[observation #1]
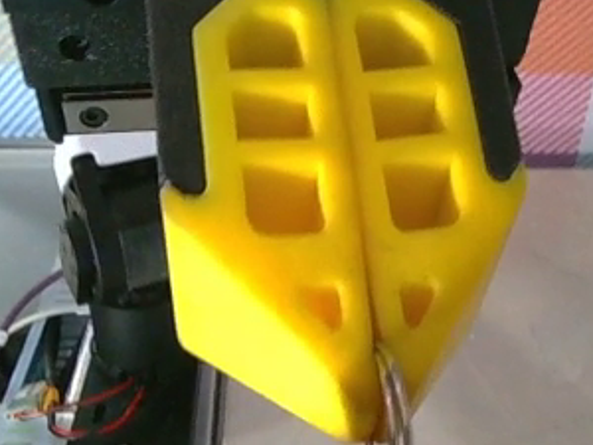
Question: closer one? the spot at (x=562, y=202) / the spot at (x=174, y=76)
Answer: The spot at (x=174, y=76) is in front.

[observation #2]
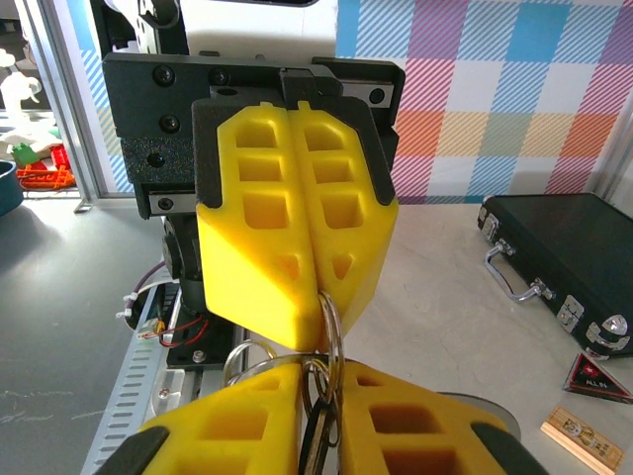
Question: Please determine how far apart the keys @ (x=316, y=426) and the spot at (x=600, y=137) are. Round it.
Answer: 93 centimeters

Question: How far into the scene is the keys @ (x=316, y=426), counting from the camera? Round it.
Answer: Roughly 8 centimeters from the viewpoint.

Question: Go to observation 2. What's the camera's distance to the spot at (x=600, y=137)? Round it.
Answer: It's 77 centimeters away.

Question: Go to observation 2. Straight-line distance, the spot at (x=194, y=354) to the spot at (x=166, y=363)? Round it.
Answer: Best guess: 3 centimeters.

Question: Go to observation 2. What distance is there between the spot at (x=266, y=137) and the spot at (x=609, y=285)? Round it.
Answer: Around 51 centimeters.

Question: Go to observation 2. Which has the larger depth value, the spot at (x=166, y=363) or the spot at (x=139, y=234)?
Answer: The spot at (x=139, y=234) is the farther one.

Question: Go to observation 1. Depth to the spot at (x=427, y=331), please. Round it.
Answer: 10 centimeters or so.

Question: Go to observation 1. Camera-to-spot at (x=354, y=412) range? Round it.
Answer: About 9 centimeters from the camera.

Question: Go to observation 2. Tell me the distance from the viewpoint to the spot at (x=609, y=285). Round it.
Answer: That's 46 centimeters.

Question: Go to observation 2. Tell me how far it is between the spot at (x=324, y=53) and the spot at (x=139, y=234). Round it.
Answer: Roughly 57 centimeters.

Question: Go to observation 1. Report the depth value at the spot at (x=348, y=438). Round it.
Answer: About 10 centimeters.

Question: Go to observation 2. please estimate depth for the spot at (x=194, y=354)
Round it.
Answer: I'd say 42 centimeters.

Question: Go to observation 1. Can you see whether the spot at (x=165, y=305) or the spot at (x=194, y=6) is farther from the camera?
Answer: The spot at (x=165, y=305) is the farther one.

